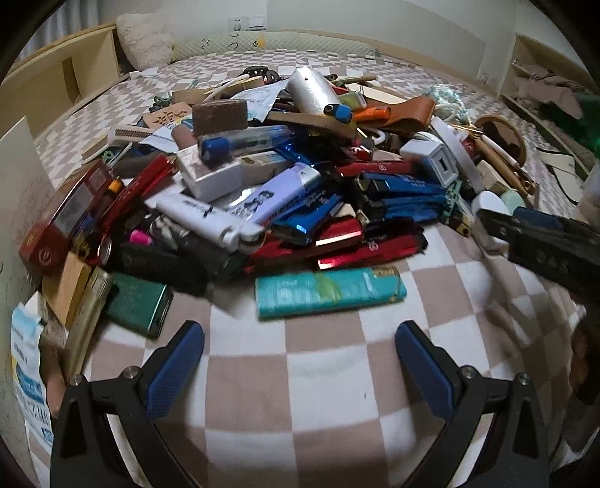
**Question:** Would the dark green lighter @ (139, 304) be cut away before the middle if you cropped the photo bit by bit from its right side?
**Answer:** no

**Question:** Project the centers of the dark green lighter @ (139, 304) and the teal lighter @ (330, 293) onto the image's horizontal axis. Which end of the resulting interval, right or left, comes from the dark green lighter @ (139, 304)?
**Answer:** left

